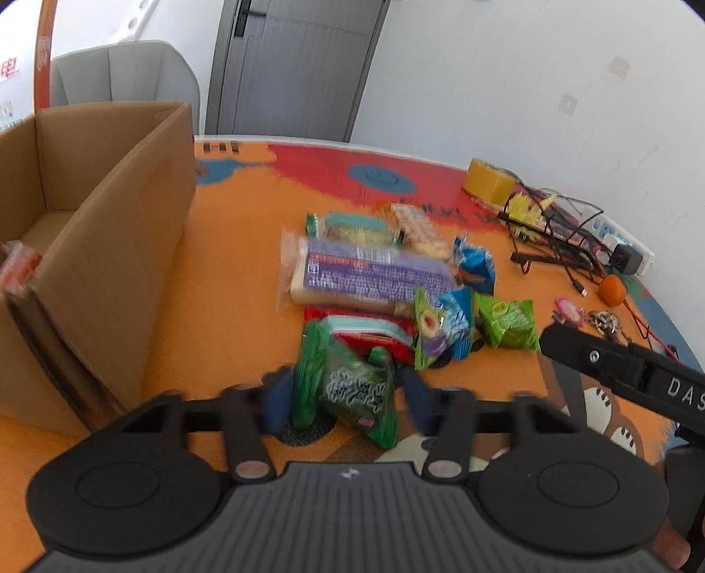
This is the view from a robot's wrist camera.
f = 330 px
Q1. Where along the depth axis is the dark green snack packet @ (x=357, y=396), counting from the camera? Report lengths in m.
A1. 0.132 m

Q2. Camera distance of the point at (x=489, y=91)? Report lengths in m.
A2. 0.849 m

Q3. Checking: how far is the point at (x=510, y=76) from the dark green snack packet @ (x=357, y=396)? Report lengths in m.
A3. 1.070 m

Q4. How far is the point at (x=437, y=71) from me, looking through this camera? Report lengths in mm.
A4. 1060 mm

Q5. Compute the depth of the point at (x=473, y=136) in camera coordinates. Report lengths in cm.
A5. 96.3 cm

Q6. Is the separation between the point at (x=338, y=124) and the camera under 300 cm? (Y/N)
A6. Y

